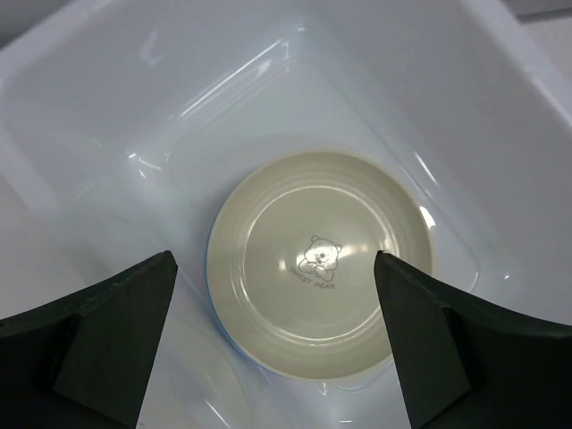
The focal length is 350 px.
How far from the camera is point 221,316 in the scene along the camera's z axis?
0.29 m

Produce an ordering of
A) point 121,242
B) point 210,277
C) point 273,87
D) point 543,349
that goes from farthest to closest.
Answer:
point 273,87, point 210,277, point 121,242, point 543,349

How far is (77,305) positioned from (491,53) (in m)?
0.30

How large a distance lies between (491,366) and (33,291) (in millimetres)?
395

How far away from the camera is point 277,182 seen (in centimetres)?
30.8

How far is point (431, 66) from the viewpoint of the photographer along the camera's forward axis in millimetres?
302

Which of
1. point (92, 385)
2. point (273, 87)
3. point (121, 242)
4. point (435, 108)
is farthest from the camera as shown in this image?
point (273, 87)

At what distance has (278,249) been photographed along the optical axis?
0.32m

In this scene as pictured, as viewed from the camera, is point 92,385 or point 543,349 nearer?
point 543,349

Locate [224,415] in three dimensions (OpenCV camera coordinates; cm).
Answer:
(-3.7, 11.6, 20.1)

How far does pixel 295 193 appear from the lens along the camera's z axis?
31.8 cm

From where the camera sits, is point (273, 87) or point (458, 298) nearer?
point (458, 298)

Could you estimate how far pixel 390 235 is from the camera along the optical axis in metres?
0.33

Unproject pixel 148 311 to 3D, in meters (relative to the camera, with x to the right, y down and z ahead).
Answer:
(-0.049, 0.034, 0.122)

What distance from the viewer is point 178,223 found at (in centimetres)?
34.7

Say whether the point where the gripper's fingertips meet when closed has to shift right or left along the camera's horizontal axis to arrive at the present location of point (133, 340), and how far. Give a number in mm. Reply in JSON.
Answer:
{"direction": "left", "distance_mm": 42}

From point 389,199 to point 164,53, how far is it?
0.751 feet

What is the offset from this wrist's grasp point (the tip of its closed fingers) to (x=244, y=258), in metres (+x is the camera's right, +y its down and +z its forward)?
(-0.033, 0.020, 0.158)

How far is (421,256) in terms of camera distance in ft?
1.04

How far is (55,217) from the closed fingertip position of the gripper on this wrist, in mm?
143

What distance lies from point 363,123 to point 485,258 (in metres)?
0.19

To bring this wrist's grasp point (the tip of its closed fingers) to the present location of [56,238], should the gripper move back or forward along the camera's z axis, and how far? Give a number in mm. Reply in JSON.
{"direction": "forward", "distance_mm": 53}

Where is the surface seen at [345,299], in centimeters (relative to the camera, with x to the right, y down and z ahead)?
(5.1, 7.8, 32.1)

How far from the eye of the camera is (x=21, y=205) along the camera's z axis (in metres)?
0.34

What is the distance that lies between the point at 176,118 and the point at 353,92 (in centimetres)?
18.3

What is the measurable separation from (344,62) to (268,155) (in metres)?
0.13

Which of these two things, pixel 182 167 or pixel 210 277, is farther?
pixel 182 167
